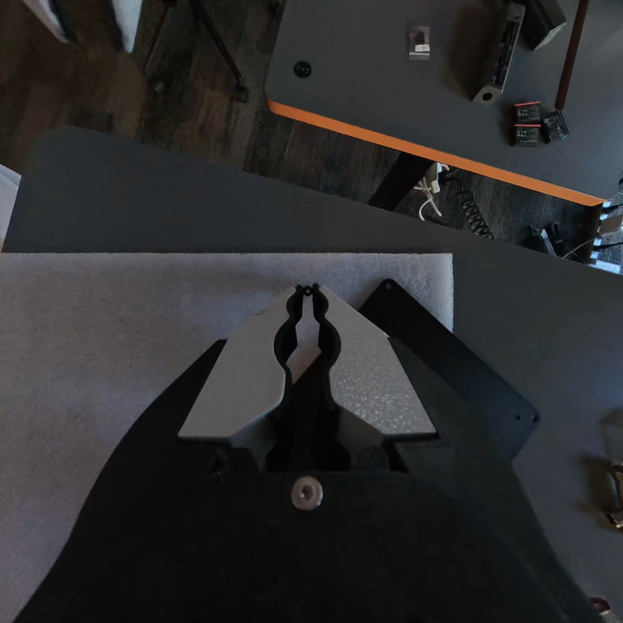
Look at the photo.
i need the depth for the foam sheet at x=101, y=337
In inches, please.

Approx. 5.9 inches.

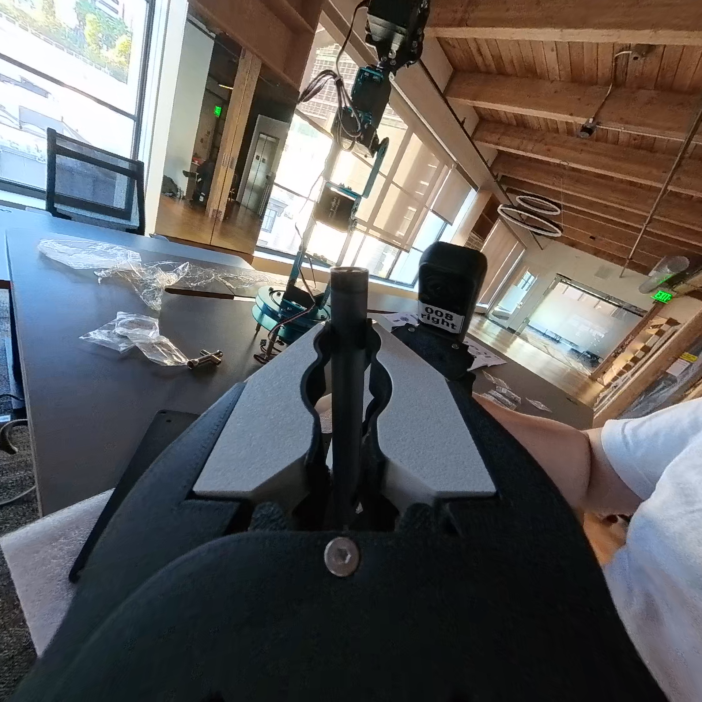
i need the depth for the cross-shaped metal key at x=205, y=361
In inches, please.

Approx. 13.2 inches.

